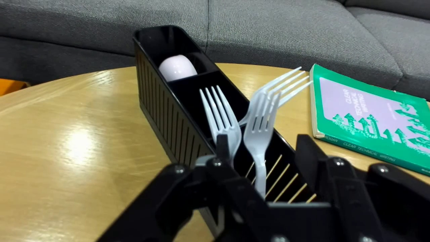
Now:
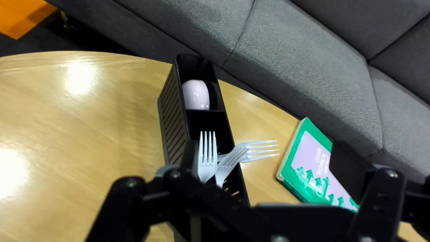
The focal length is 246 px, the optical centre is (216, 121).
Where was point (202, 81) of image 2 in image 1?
[180, 55]
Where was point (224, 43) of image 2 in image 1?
[195, 38]
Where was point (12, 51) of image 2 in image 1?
out of view
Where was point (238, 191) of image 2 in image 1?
[280, 157]
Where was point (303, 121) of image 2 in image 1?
[313, 68]
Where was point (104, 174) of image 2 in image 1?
[104, 212]
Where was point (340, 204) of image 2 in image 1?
[401, 137]
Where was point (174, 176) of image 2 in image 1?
on the gripper
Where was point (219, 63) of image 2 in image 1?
hidden
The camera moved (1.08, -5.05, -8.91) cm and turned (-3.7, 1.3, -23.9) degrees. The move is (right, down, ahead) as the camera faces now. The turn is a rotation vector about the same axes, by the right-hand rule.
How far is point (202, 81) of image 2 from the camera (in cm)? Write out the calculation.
Match in image 1: (180, 55)
Lens distortion: small
Without the rotation = (180, 55) rotated by (3.7, -1.3, 23.9) degrees = (208, 28)
Shift in y = 28 - 81 = -53 px
Pixels from centre = 28 - 121 = -93 px
Depth = (focal length * move down - pixels from centre * move ahead) / shift = (246 * (-5.05) - (-93) * (-8.91)) / (-53) = (-1242.3 - 828.63) / (-53) = -2070.93 / (-53) = 39.1 cm
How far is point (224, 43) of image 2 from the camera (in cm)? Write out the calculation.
Match in image 1: (195, 38)
Lens distortion: small
Without the rotation = (195, 38) rotated by (3.7, -1.3, 23.9) degrees = (229, 18)
Shift in y = 18 - 43 = -25 px
Pixels from centre = 18 - 121 = -103 px
Depth = (focal length * move down - pixels from centre * move ahead) / shift = (246 * (-5.05) - (-103) * (-8.91)) / (-25) = (-1242.3 - 917.73) / (-25) = -2160.03 / (-25) = 86.4 cm
